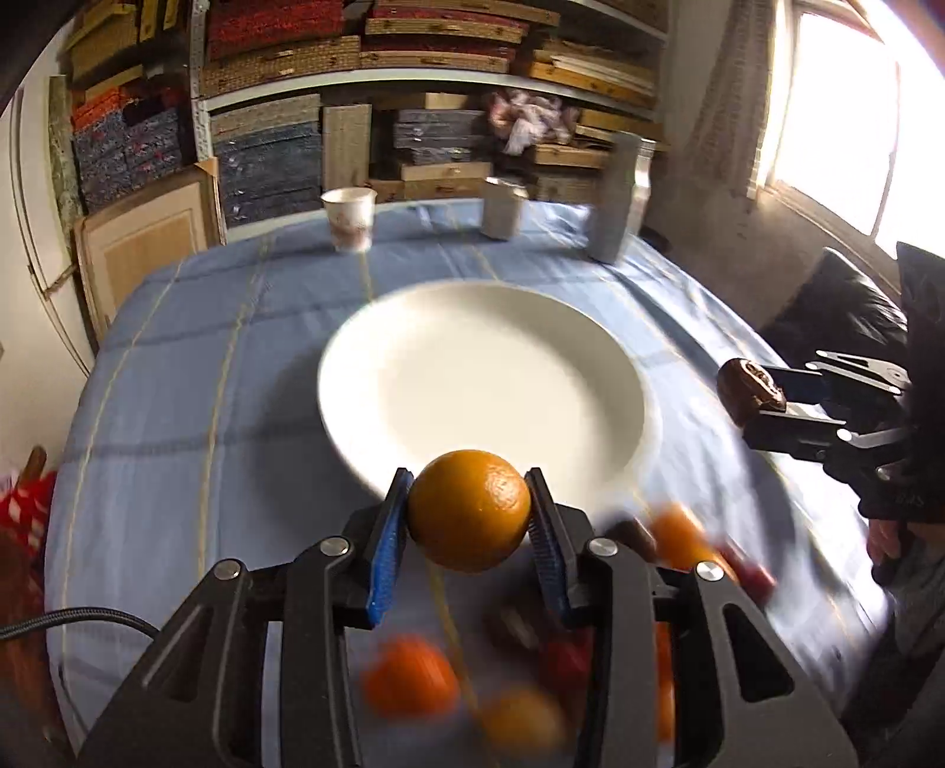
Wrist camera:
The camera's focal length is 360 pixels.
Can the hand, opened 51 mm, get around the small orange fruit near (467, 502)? Yes.
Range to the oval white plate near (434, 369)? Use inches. Around 12.1 in.
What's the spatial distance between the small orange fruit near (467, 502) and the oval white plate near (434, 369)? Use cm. Around 22.3 cm.
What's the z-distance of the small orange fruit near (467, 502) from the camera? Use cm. Around 8.9 cm.
